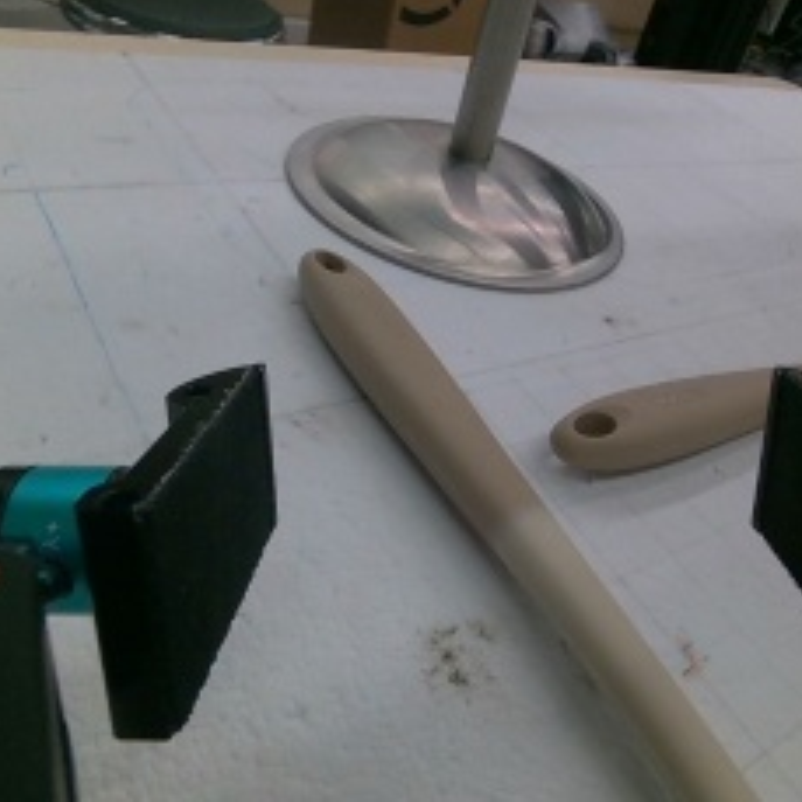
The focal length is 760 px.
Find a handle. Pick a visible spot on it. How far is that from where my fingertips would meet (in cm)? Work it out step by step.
Where the fingertips would meet: at (510, 431), depth ~ 11.4 cm
Handle: at (390, 362), depth ~ 20.5 cm
Ahead = object depth - fingertip depth = 20.5 - 11.4 = 9.1 cm
Right of the fingertips ~ -2.4 cm
Down from the fingertips ~ -1.2 cm
Total distance = sqrt(ahead**2 + right**2 + down**2) = sqrt(9.1**2 + (-2.4)**2 + (-1.2)**2) = 9.5 cm
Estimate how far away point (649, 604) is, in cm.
18.4
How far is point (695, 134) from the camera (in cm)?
48.8
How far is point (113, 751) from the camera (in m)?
0.129
